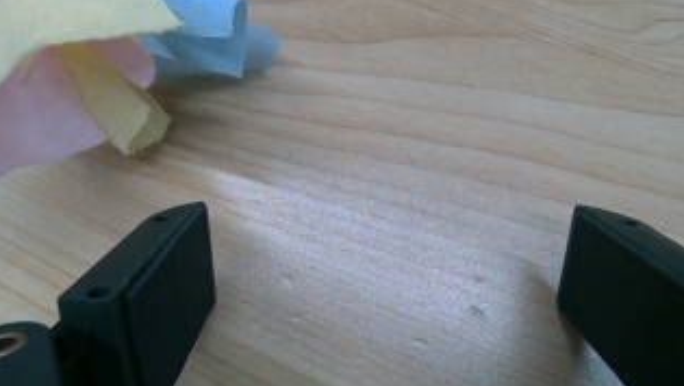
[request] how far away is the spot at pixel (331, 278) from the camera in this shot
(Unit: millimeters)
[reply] 103 millimeters.
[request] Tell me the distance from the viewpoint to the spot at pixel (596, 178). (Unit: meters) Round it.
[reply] 0.12 meters.
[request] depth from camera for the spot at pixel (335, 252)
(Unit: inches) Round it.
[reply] 4 inches.
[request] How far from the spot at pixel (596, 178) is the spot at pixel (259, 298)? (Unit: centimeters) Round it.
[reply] 9 centimeters.
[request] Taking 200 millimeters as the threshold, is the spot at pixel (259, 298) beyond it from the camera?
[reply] No.
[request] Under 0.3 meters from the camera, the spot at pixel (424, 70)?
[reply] Yes.
